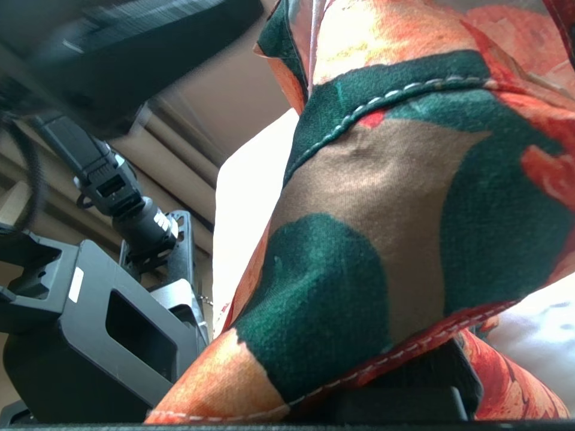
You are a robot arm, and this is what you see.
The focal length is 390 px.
Could you estimate how far the point at (211,100) is from the camera? Answer: about 1.53 meters
Please tell me the depth of the point at (209,216) as seen from the camera. Answer: about 1.61 meters
i need the depth for the point at (2,307) Answer: about 0.32 meters
How far away from the viewer does the point at (123,357) sit? Answer: about 0.39 meters
So how far away from us is the point at (250,65) in this picture? Answer: about 1.51 meters
Calculate the distance from the point at (209,216) to the point at (538,329). Answer: about 1.41 meters
Which is closer: the point at (182,118), the point at (538,329)? Answer: the point at (538,329)
How much distance lies between the point at (250,65) and the point at (211,100), point to point? Answer: about 0.20 meters
